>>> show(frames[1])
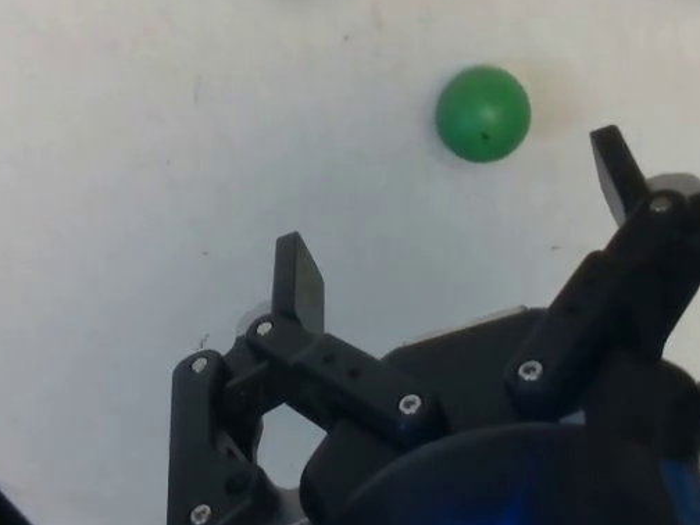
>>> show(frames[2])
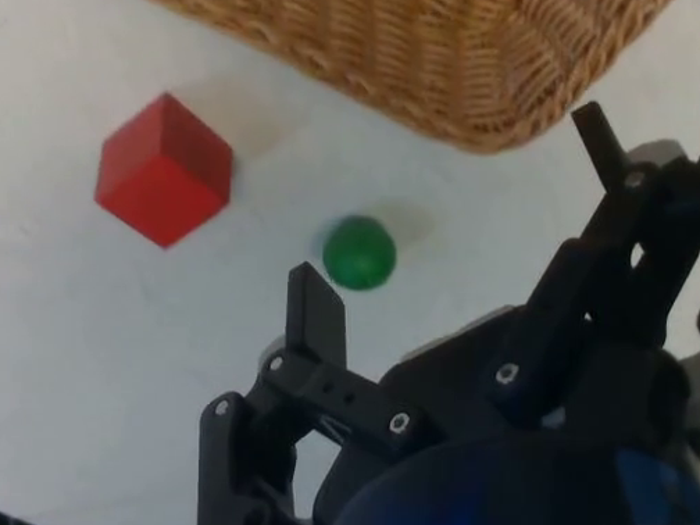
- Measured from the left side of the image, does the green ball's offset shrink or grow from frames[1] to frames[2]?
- shrink
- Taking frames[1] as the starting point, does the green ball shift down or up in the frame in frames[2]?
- down
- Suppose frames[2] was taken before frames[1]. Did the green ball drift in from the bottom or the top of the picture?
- the bottom
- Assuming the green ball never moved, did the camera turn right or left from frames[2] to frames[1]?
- left
